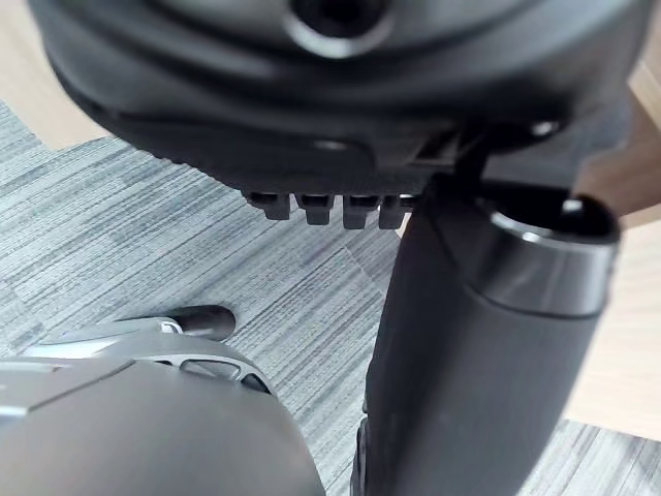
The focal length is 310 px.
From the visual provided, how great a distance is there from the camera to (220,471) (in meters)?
0.095

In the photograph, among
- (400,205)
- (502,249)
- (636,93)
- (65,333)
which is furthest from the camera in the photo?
(65,333)

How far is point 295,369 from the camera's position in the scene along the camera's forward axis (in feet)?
1.855

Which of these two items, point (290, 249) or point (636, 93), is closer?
point (636, 93)

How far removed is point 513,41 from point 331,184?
41 mm

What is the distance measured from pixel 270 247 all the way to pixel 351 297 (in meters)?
0.189

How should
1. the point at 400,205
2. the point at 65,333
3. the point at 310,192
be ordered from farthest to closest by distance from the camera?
the point at 65,333 → the point at 400,205 → the point at 310,192

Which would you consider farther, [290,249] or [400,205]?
[290,249]

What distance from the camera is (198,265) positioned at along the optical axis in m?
0.547

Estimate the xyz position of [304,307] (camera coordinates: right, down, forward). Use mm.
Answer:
(-75, 83, 588)

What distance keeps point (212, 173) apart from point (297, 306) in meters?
0.530

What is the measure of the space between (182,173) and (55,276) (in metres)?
0.260

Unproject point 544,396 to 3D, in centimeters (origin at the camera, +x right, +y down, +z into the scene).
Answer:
(3.0, 2.0, 4.6)

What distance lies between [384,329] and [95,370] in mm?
145

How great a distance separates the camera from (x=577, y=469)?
2.340 feet

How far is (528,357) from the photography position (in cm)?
4.4

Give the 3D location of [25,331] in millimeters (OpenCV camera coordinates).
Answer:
(-484, 101, 459)

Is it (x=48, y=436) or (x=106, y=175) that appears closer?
(x=48, y=436)

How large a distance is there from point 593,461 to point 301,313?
31.63 inches

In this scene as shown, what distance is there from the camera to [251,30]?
0.038m

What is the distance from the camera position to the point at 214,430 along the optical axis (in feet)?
0.371

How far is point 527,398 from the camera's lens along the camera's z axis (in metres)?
0.046

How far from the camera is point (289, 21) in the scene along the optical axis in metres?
0.037
